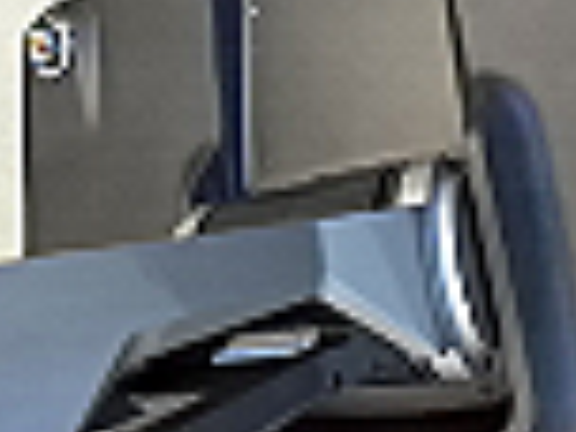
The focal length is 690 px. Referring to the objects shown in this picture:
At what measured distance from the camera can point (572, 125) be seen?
0.38 metres

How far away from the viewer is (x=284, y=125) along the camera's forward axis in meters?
0.53

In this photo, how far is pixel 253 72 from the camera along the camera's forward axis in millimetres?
554

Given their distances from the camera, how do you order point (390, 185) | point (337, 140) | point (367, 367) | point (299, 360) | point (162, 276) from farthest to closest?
point (337, 140) → point (390, 185) → point (367, 367) → point (299, 360) → point (162, 276)

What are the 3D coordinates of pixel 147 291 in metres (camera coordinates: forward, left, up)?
(0.187, 0.038, -0.020)

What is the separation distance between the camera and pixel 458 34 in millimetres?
425

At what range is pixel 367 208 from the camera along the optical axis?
34.9cm

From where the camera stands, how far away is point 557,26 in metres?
0.39

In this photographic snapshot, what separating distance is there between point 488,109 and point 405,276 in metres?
0.13

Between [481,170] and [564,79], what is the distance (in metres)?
0.08

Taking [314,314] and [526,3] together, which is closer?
[314,314]

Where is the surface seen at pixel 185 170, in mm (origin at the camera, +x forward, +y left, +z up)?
(530, 79, 36)

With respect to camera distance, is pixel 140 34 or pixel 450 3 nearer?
pixel 450 3

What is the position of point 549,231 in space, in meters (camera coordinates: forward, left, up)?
(0.371, -0.142, -0.008)

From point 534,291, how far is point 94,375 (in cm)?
26.1

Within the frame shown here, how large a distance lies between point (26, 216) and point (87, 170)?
0.09m

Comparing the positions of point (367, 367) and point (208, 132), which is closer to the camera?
point (367, 367)

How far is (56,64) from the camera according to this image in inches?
24.01

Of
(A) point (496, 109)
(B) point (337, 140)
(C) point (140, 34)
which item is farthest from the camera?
(C) point (140, 34)

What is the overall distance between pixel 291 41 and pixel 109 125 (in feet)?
0.56

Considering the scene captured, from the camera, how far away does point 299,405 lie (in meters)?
0.28

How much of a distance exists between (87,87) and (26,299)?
464 mm

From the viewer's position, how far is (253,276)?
0.24 m
